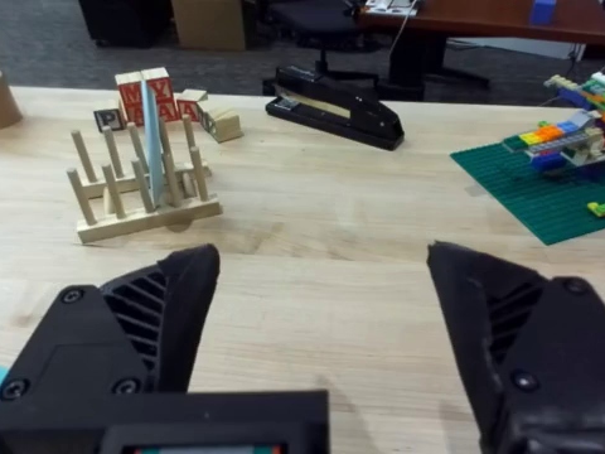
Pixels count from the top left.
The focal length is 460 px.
| the spot at <599, 151> depth (from camera) | 430mm. |
| est. distance the dish rack at <141, 187> to the spot at <366, 76> | 2434mm. |
| range the spot at <324, 114> to the spot at <339, 262> | 244mm. |
